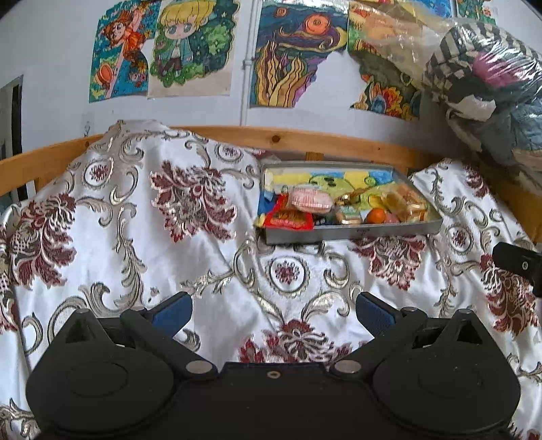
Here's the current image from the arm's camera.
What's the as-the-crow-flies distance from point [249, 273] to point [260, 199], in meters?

0.160 m

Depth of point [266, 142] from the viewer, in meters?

0.625 m

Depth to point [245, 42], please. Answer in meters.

0.562 m

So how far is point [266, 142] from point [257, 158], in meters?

0.065 m

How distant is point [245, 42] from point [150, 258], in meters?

0.630 m

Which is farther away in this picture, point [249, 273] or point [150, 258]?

point [249, 273]

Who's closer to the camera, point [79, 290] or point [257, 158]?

point [79, 290]

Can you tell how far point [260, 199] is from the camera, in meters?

0.462 m

